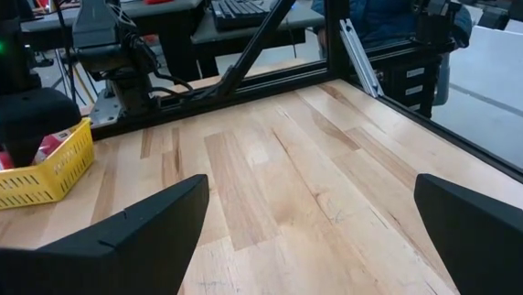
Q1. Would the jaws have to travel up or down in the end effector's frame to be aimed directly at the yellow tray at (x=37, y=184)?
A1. Down.

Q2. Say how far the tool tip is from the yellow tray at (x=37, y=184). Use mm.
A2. 352 mm.

